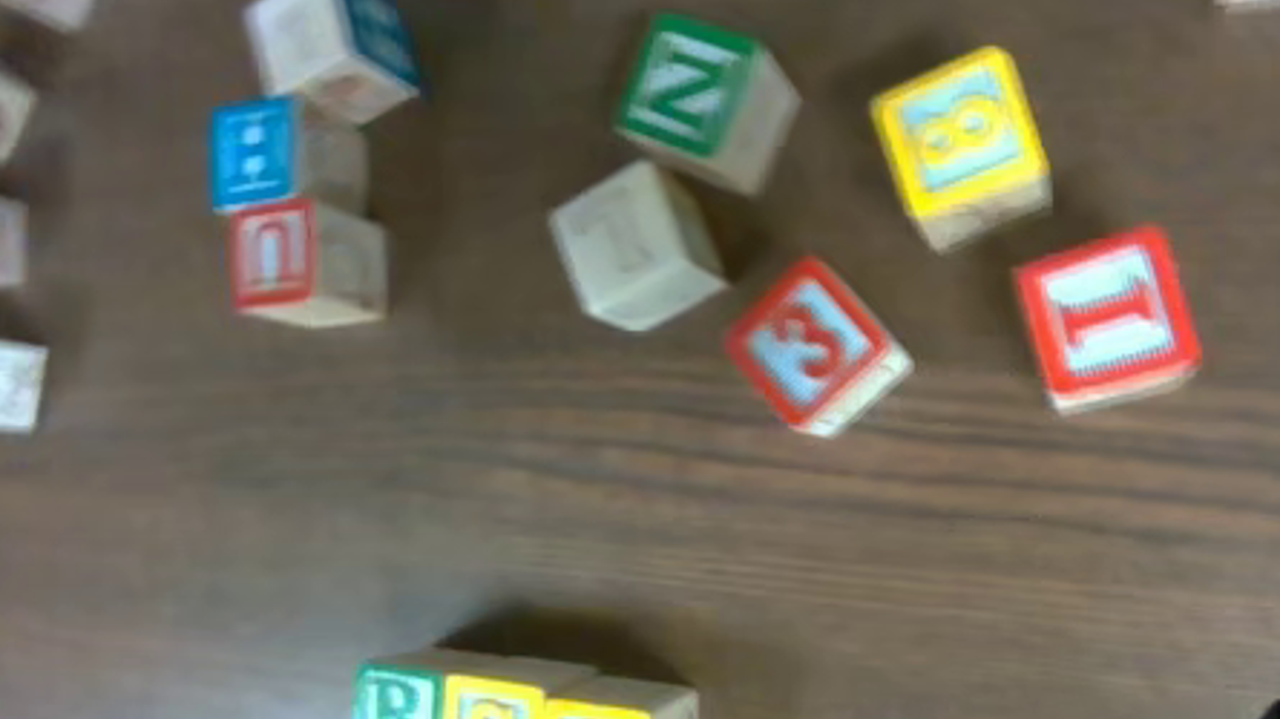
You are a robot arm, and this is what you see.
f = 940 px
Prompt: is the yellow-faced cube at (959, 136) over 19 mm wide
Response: Yes

